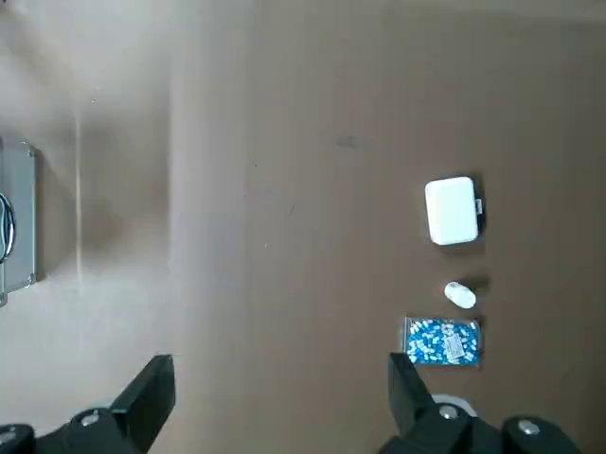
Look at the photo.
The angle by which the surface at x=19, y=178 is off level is 88°.
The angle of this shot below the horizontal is 85°.
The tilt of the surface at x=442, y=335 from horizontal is 3°.
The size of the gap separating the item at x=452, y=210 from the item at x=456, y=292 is 70 mm.
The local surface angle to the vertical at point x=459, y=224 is 87°.
